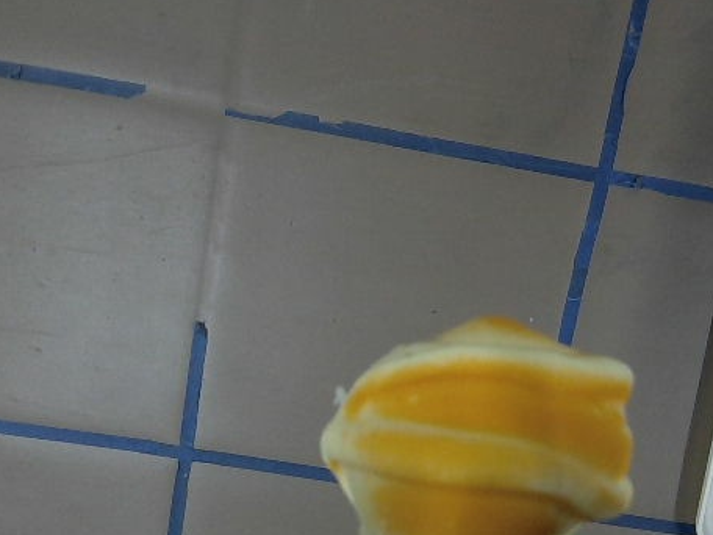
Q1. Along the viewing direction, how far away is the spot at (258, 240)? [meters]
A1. Approximately 0.483 meters.

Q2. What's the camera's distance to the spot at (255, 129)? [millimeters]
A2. Approximately 472 millimeters.

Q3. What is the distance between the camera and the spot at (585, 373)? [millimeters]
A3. Approximately 137 millimeters.

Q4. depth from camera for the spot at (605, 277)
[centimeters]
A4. Approximately 48.2 centimeters.

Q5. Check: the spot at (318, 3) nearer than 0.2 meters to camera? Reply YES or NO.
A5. NO.

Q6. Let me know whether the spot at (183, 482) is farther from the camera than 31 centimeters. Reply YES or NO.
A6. YES.

